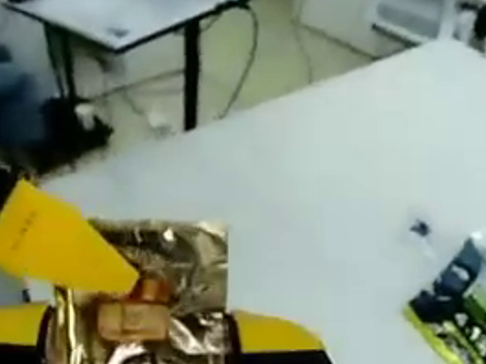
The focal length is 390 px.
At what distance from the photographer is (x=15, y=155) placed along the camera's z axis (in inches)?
52.97

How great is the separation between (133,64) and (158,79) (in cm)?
17.4

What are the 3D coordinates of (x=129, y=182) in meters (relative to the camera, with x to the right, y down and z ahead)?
(-0.123, 0.002, 0.414)

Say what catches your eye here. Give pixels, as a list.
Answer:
- green pouch [466,307]

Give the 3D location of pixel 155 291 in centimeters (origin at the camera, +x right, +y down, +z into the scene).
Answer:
(-2.7, 3.7, 12.5)

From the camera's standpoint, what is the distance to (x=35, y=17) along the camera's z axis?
479 mm

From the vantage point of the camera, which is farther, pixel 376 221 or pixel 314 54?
pixel 314 54

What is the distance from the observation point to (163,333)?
0.122 metres

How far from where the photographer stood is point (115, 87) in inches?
77.26

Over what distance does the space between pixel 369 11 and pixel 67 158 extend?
168.6 cm

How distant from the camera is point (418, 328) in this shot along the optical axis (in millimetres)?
315

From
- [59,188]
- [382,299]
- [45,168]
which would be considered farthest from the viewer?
[45,168]

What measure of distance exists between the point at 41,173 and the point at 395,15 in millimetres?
1839

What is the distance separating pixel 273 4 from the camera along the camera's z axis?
11.175 feet

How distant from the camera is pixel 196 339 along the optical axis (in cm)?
12.7

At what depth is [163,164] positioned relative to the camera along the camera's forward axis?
0.444m

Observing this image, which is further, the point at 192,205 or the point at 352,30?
the point at 352,30

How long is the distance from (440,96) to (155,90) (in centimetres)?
158.9
